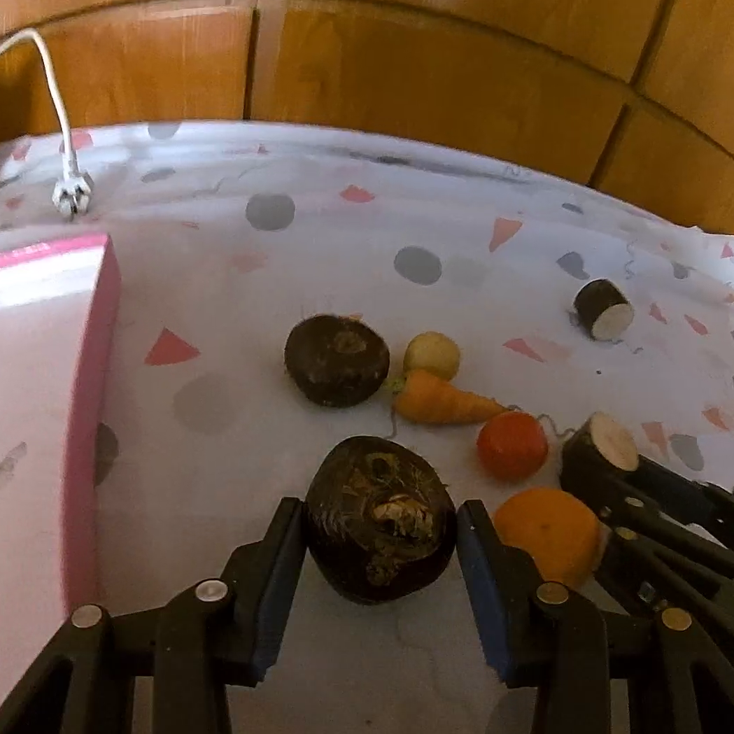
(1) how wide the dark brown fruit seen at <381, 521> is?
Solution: I'd say 4.0 centimeters.
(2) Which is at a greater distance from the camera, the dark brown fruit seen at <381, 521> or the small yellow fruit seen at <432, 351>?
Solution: It would be the small yellow fruit.
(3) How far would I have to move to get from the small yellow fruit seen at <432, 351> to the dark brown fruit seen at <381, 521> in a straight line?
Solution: Just about 10.0 centimeters.
